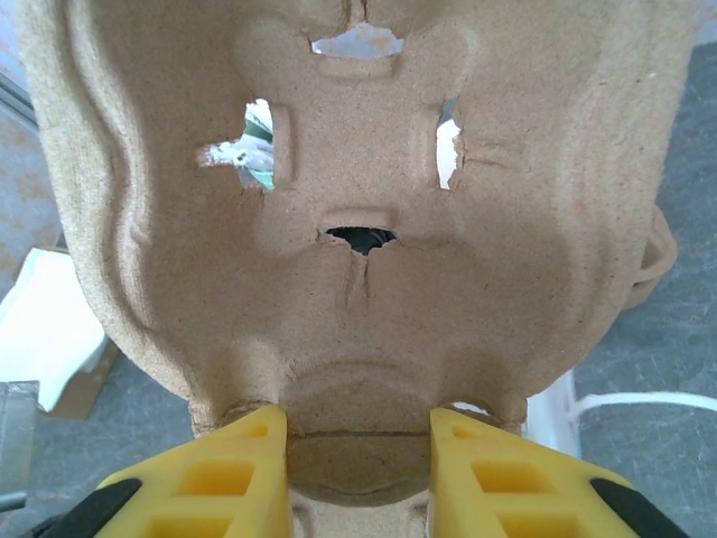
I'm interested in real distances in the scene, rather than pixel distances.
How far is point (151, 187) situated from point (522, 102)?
7.1cm

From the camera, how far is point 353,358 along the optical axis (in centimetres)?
8.9

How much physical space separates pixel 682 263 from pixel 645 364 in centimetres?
11.2

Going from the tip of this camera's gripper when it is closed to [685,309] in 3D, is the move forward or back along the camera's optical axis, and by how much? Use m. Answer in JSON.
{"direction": "forward", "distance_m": 0.327}

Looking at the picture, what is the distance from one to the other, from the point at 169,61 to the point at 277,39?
2.4 centimetres

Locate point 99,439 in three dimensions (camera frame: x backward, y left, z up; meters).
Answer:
(-0.567, 0.345, -0.228)

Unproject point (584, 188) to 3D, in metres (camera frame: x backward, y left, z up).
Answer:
(-0.077, -0.039, 0.013)

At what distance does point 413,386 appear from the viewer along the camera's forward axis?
0.09 m

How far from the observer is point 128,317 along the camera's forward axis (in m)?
0.08

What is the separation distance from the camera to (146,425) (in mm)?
554

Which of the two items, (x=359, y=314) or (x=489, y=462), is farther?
(x=359, y=314)

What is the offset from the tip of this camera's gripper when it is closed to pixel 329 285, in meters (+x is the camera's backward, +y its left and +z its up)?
(-0.006, 0.008, 0.031)

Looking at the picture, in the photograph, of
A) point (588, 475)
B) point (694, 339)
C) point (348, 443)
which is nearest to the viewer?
point (588, 475)

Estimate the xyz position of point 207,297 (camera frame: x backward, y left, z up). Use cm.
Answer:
(-9.3, 3.3, -0.7)

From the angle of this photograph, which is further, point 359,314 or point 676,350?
point 676,350

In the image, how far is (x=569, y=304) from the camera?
0.273 ft

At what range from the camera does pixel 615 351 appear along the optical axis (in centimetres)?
42.5

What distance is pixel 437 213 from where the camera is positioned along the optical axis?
4.13 inches

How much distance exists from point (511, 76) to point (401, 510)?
9.1 cm

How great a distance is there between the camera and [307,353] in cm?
8.9

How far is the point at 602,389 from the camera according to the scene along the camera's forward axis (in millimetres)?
416

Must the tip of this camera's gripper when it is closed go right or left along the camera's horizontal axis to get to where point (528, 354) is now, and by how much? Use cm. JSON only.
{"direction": "right", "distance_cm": 3.3}

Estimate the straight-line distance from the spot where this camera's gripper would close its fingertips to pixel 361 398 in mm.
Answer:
11

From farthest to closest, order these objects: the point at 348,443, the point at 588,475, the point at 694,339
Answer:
the point at 694,339 → the point at 348,443 → the point at 588,475

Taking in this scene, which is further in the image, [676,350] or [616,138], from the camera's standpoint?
[676,350]

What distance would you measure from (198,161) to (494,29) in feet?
0.21
